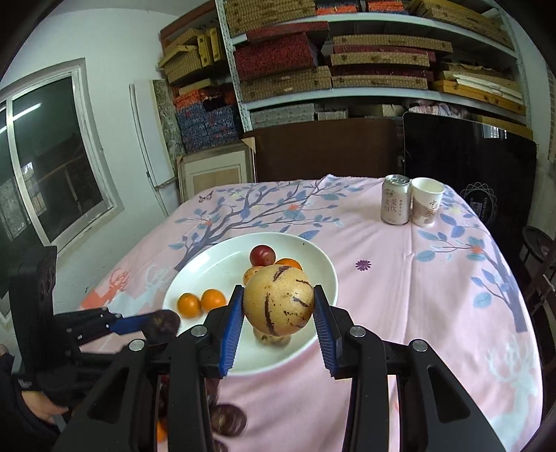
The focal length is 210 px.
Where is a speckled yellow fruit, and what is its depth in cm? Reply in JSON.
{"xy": [278, 298], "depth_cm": 11.0}
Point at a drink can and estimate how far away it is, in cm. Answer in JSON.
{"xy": [396, 187], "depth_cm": 35.6}
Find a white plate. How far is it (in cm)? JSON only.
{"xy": [219, 267], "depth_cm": 37.0}
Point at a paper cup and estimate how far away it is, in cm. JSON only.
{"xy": [427, 190], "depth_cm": 34.3}
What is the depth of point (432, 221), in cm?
35.4
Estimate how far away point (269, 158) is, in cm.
123.5
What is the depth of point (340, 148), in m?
1.07
